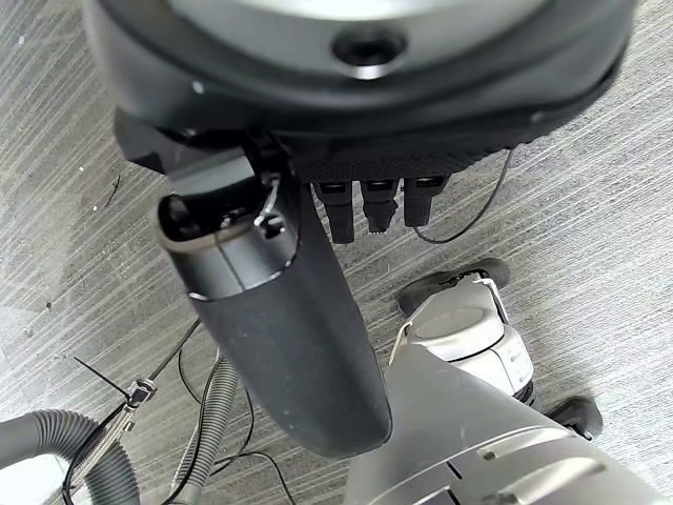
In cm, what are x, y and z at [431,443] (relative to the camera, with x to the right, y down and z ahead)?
(4.5, 8.4, 14.7)

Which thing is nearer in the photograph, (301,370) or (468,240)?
(301,370)

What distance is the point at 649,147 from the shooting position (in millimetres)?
478

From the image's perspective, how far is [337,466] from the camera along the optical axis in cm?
68.1

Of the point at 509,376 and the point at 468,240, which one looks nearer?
the point at 509,376

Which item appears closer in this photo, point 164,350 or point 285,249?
point 285,249

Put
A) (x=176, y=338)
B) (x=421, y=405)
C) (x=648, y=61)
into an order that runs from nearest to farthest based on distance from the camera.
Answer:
(x=421, y=405) < (x=648, y=61) < (x=176, y=338)

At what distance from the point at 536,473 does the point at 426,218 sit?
109mm

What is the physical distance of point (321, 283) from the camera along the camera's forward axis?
0.069 metres

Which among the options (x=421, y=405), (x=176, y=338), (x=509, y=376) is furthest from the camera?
(x=176, y=338)

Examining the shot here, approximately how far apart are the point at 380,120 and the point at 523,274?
590mm

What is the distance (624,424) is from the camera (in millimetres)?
529

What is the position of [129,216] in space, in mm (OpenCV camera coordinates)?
(-504, -116, 778)

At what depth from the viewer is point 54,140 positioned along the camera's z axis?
832mm

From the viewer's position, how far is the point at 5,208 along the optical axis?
0.916 metres

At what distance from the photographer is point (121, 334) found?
2.694 feet

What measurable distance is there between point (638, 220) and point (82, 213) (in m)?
1.188

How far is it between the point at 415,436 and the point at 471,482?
4.1cm

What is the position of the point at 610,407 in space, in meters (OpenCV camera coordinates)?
(0.471, 0.247, 0.533)

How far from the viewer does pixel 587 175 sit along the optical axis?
1.658 ft

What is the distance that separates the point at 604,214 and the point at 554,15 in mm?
620

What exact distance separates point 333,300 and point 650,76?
0.689 metres

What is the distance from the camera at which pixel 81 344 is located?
869 mm
